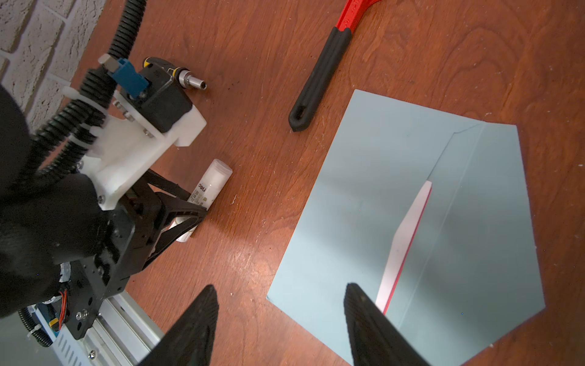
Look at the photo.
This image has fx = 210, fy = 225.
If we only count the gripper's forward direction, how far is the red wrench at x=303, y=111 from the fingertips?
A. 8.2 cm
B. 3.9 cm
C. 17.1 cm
C
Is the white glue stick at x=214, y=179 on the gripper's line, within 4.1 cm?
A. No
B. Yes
A
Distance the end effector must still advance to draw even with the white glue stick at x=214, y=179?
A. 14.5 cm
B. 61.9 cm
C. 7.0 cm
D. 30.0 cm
A
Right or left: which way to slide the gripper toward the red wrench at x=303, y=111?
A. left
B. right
B
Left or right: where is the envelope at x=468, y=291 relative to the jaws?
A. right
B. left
A
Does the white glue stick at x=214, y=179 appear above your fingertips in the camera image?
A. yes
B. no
A
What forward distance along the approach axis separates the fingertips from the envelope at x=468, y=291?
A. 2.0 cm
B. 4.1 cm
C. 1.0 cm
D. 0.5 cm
B
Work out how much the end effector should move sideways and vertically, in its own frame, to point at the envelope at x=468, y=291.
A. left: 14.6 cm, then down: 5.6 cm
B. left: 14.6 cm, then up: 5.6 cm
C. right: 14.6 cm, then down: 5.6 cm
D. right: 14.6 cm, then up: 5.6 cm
C
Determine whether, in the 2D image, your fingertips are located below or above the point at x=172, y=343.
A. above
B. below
A
